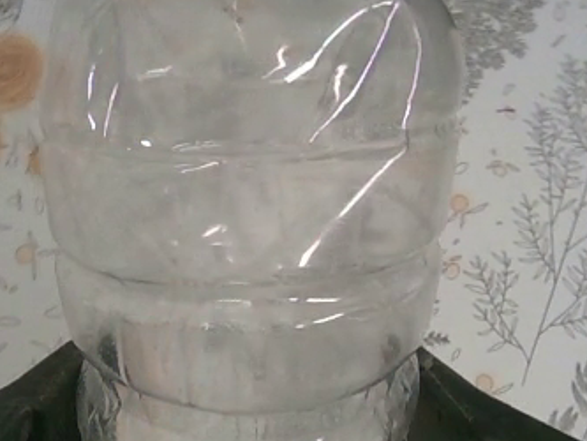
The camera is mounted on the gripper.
How far off is the bottle at (251, 187) from the hand's fingertips?
Answer: 61 mm
